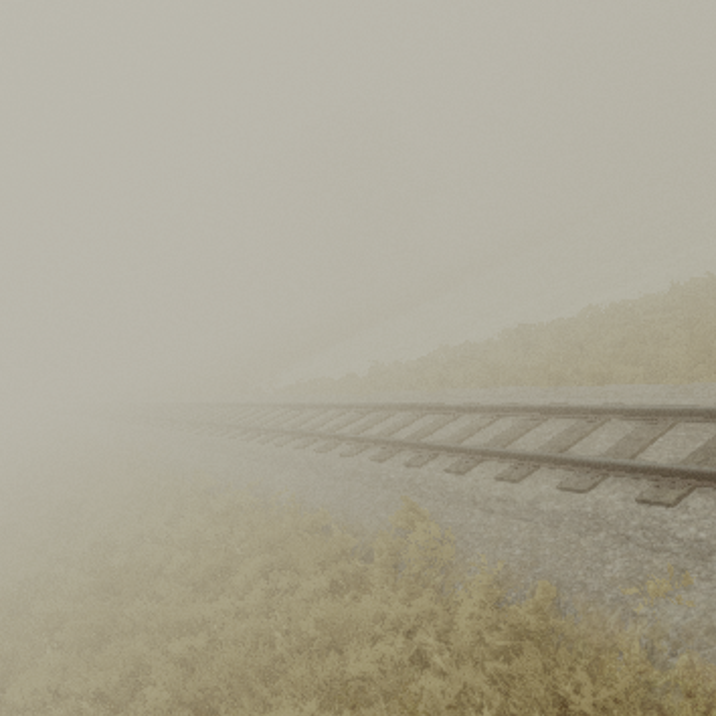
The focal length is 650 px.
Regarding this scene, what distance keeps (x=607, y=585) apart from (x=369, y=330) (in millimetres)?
34818

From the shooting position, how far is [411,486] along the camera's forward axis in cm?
1019

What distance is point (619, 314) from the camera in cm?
1614

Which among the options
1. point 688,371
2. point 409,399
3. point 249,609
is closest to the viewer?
point 249,609

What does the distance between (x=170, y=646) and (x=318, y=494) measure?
4.19m

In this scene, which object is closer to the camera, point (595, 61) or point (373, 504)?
point (373, 504)

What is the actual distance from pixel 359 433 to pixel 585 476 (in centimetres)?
718

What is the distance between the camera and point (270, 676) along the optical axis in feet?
24.4

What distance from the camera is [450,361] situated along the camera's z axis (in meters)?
18.3

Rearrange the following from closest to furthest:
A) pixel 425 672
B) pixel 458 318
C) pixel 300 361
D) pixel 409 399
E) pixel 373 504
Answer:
pixel 425 672, pixel 373 504, pixel 409 399, pixel 458 318, pixel 300 361

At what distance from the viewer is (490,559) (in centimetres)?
716

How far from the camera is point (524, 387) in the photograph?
13625mm

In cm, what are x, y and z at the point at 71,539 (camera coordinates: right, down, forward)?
(-707, 462, 1666)

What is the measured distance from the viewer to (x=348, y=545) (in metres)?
9.62

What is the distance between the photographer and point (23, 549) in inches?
663

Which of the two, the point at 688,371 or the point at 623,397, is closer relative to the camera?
the point at 623,397

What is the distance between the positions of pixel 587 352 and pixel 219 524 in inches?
369

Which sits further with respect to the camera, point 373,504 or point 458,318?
point 458,318

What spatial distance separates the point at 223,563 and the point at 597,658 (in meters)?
6.91
